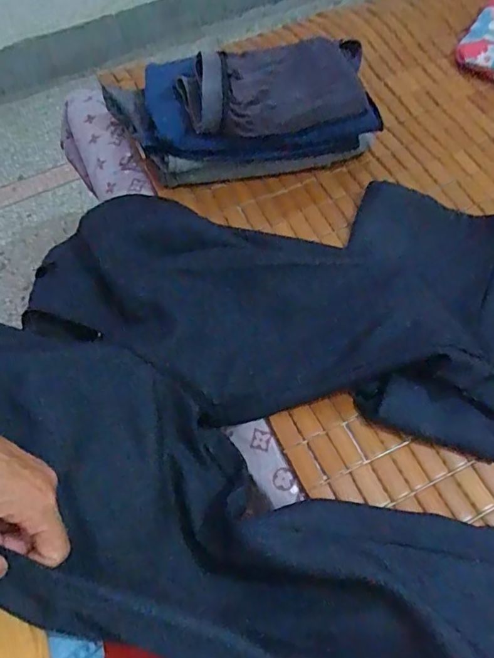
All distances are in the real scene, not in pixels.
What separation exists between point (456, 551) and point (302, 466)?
142mm

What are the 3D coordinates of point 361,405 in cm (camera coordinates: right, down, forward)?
(11.0, 7.4, 46.0)

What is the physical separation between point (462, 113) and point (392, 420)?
1.538ft

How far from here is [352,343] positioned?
1.516 feet

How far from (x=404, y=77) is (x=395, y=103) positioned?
0.07 meters

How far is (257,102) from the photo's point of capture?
21.27 inches

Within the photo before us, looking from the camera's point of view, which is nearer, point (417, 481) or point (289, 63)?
point (417, 481)

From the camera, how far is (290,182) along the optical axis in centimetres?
60.8

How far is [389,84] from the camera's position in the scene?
27.31 inches

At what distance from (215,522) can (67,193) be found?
1076 millimetres

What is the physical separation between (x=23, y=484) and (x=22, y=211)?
44.32 inches

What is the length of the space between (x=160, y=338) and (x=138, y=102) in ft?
1.14

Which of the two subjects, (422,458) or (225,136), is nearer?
(422,458)

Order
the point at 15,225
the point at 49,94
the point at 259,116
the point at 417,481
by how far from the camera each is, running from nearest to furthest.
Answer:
the point at 417,481 → the point at 259,116 → the point at 15,225 → the point at 49,94

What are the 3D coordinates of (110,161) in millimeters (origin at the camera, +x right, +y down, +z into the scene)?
(-186, -229, 656)

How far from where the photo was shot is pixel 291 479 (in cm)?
44.0

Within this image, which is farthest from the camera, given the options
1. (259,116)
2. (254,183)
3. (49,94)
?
(49,94)

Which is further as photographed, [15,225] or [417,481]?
[15,225]

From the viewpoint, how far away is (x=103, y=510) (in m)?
0.40

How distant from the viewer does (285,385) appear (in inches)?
18.17

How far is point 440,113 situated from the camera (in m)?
0.67

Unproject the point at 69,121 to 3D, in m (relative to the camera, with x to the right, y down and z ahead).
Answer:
(-0.268, -0.314, 0.727)

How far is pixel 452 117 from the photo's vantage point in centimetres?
66.2
